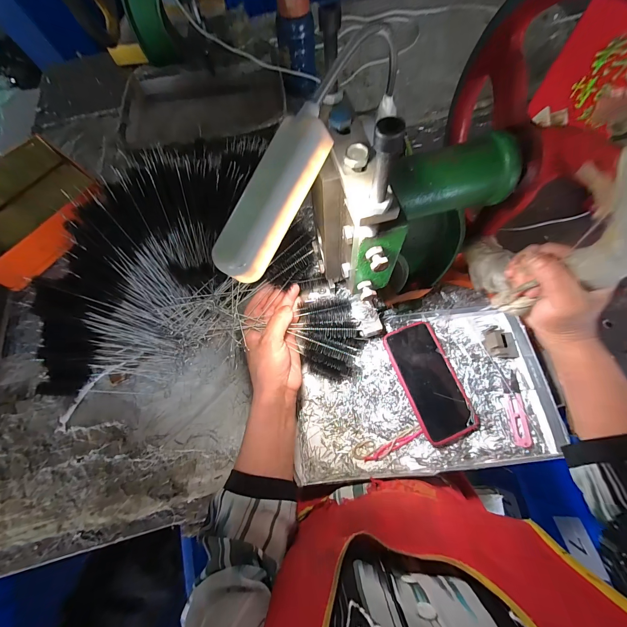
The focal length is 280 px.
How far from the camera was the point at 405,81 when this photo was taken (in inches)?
27.00

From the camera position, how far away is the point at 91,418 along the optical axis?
43.3cm

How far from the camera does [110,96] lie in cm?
74.9

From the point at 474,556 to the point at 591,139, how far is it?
32.9cm

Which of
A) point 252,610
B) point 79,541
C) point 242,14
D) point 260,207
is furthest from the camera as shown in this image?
point 242,14

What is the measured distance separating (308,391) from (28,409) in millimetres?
435

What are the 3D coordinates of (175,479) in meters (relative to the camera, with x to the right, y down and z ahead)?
(-0.190, 0.229, 0.387)

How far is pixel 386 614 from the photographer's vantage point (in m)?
0.194

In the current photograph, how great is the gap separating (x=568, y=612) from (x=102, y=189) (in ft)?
1.941

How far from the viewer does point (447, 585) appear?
217 mm

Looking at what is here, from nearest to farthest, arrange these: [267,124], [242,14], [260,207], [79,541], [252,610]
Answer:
[260,207] → [252,610] → [79,541] → [267,124] → [242,14]

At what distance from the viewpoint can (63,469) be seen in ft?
1.307

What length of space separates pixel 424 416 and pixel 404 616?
0.729ft

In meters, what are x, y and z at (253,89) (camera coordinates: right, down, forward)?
(-0.151, -0.564, 0.709)

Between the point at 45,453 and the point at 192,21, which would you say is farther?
the point at 192,21

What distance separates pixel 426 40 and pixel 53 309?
1.009 m

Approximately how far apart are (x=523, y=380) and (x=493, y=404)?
2.36 inches

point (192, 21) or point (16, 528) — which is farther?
point (192, 21)

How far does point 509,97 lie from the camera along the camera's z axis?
0.267m

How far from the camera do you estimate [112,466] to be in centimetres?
39.4

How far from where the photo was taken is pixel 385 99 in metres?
0.234

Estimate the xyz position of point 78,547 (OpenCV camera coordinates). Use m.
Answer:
(-0.313, 0.312, 0.374)
